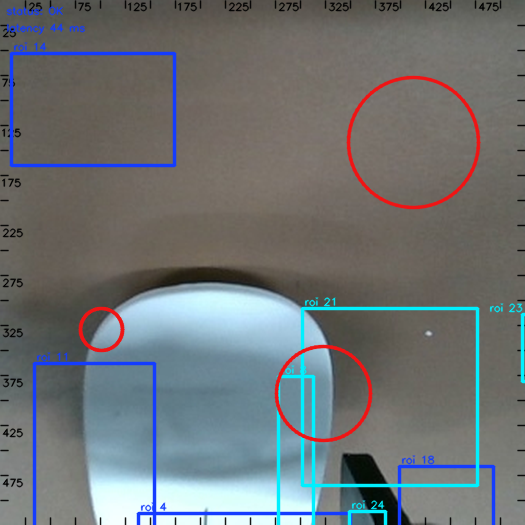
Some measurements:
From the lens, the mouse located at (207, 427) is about 6 inches away.
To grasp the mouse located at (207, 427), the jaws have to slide right.
